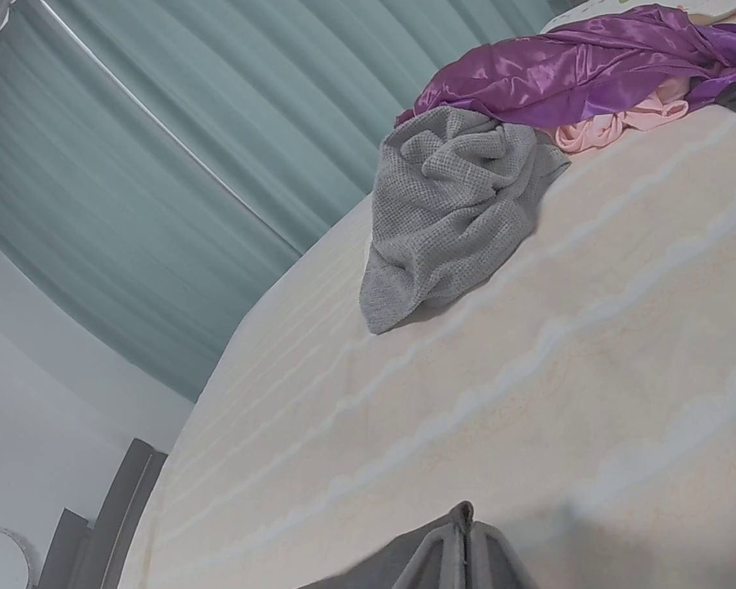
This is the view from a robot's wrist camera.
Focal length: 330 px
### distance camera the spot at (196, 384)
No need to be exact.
235 cm

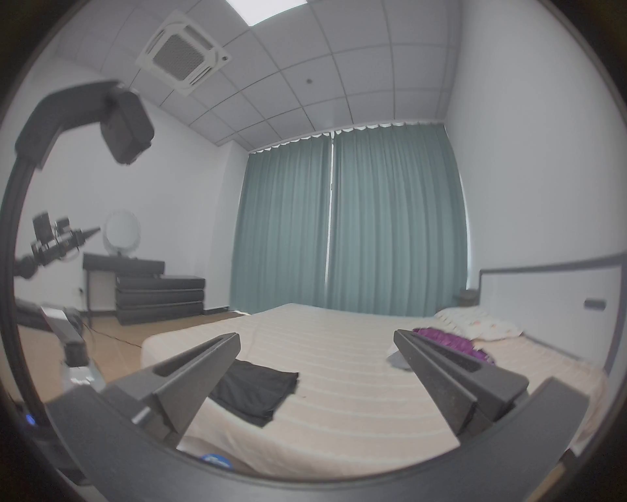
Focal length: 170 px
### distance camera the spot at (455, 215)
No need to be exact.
158 cm

